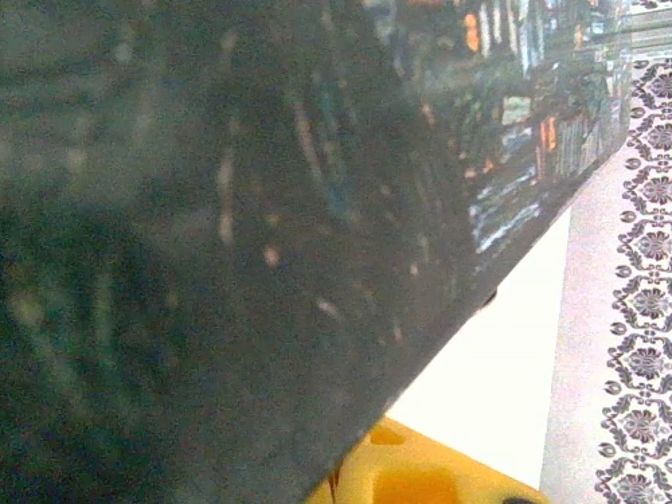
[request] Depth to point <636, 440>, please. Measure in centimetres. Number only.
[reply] 50.6
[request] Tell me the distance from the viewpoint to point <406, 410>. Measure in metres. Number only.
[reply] 0.238
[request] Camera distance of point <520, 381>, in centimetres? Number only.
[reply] 39.9
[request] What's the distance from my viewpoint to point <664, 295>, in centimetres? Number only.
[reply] 52.4
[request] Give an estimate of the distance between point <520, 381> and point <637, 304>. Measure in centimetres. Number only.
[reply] 21.8
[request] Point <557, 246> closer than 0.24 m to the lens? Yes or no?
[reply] No.
